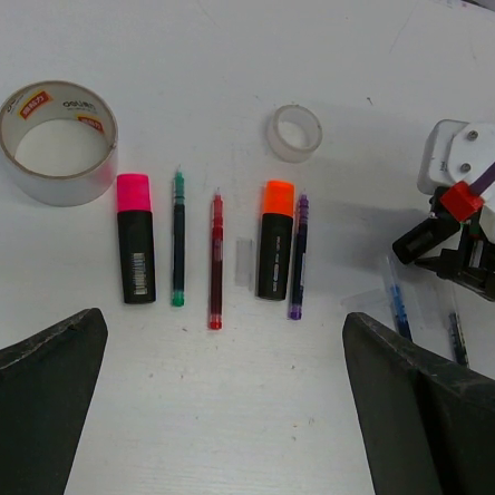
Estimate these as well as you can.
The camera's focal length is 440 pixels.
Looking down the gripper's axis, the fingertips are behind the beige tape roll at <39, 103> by 233 millimetres.
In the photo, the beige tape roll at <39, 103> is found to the left of the gripper.
